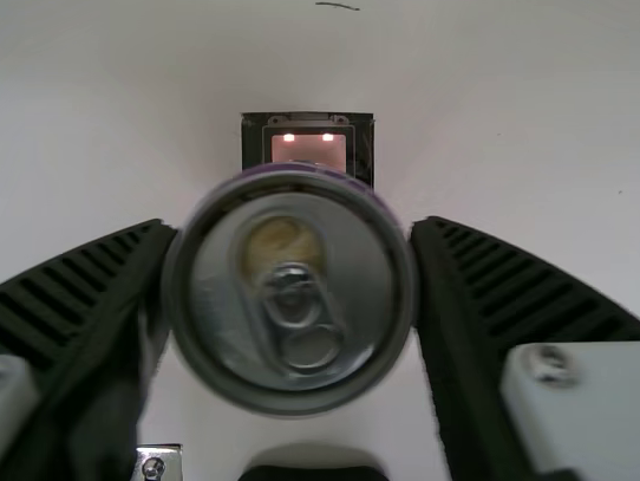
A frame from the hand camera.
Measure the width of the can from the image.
Roughly 0.056 metres

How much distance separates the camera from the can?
Roughly 0.104 metres

